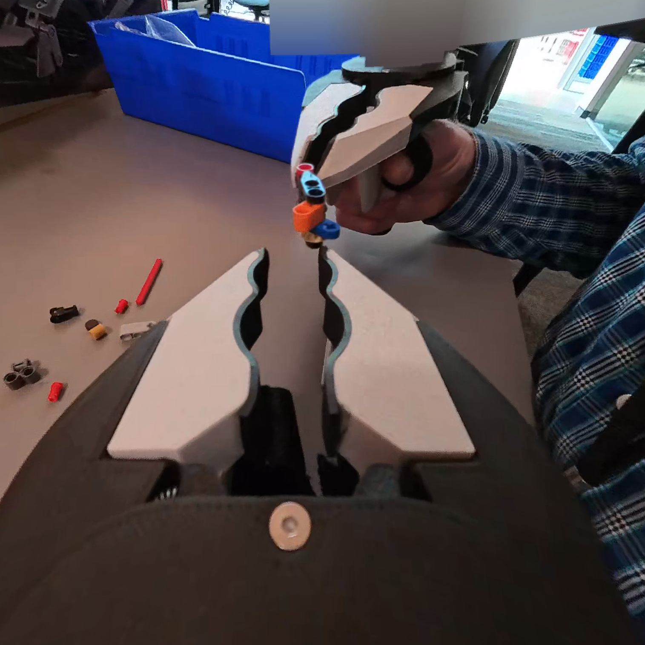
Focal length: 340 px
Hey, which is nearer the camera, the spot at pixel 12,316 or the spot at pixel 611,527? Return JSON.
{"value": "spot at pixel 611,527"}
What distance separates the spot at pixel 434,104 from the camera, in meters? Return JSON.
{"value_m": 0.169}
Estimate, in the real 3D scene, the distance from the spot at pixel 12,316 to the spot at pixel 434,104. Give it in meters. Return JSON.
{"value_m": 0.286}
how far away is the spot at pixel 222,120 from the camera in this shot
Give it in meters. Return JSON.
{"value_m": 0.385}
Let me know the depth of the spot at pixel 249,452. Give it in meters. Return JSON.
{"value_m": 0.187}
